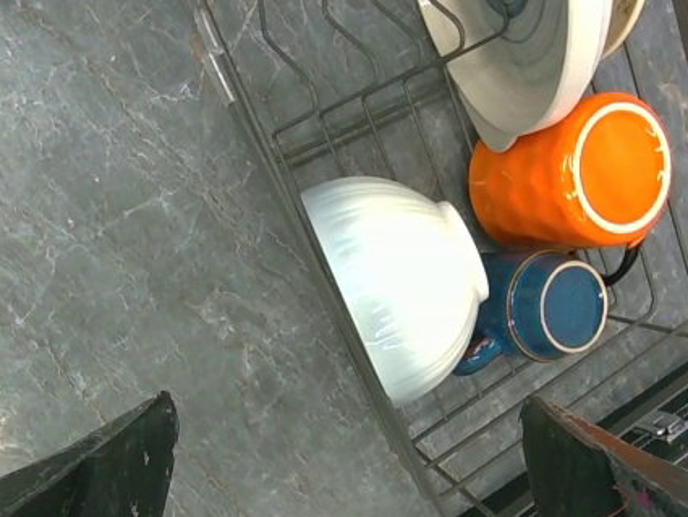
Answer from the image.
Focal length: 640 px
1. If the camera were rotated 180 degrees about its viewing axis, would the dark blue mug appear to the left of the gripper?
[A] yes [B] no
A
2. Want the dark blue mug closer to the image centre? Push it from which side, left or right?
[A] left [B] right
B
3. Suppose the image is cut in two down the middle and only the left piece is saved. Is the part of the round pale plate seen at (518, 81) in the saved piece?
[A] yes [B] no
B
